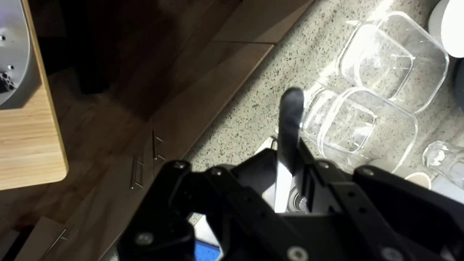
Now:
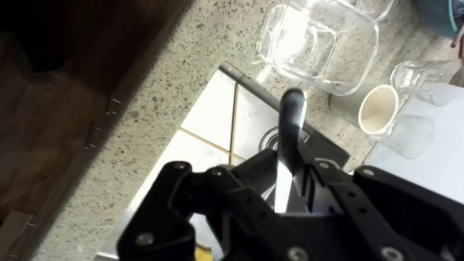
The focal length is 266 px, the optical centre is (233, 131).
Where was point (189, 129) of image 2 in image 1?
hidden
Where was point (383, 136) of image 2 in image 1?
hidden
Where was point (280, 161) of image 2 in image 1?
on the gripper
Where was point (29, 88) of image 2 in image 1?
[75, 106]
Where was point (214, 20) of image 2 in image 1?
[268, 101]
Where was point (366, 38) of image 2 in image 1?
[402, 120]
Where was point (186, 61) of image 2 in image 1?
[238, 134]
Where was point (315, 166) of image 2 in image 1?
on the gripper
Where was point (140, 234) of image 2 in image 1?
on the gripper
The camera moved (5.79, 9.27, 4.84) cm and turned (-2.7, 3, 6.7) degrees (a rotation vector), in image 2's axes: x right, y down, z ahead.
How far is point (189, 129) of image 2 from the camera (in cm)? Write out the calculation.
Same point in image 1: hidden, so can't triangulate
Depth ≈ 61.5 cm
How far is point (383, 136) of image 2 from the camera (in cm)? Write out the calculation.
Same point in image 1: hidden, so can't triangulate
Depth ≈ 59.9 cm
